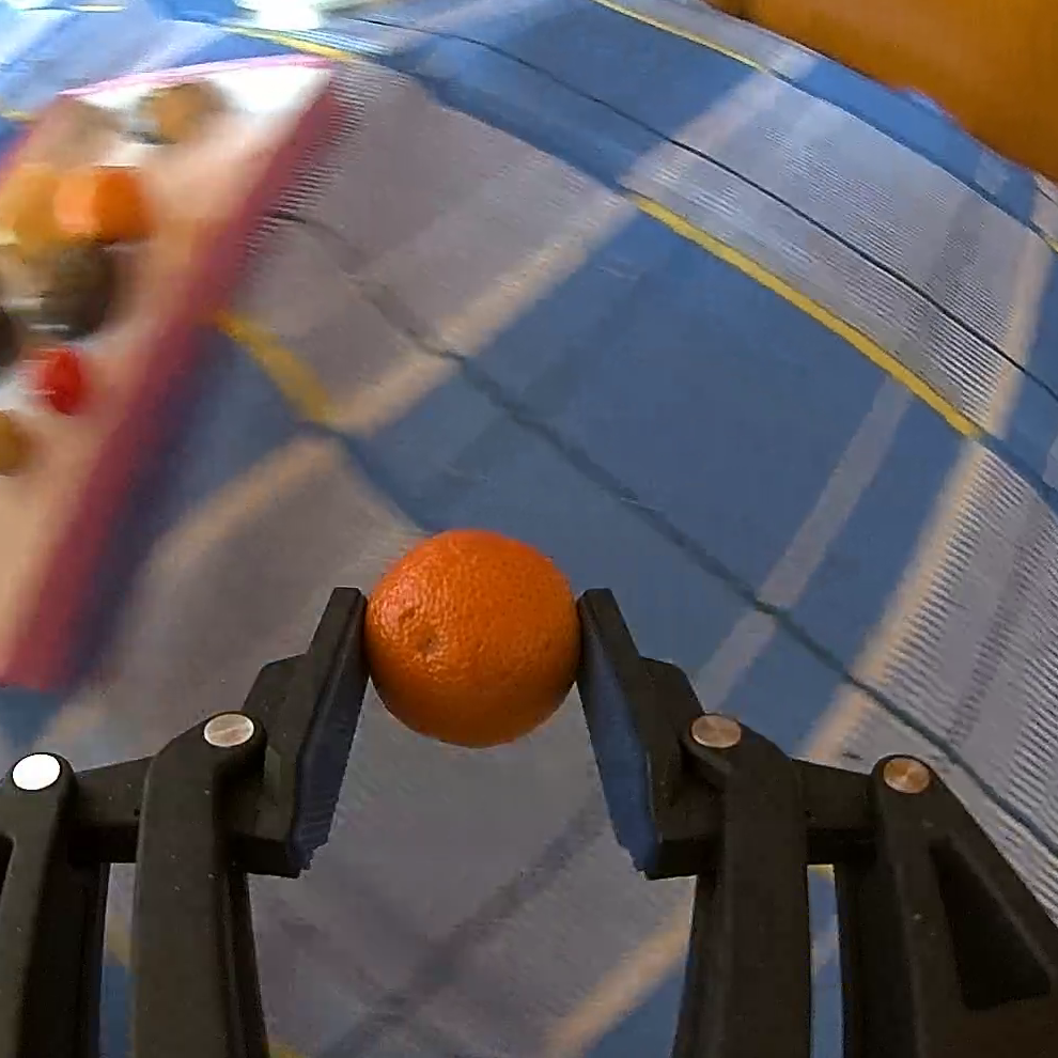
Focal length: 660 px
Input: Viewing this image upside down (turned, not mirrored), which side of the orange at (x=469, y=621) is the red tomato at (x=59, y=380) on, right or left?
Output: right
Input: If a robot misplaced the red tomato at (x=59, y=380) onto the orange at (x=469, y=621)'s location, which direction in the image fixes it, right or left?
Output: left
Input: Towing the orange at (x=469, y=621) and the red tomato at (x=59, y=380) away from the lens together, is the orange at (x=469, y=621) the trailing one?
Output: yes
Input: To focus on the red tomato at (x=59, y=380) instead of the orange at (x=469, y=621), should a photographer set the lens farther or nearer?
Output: farther
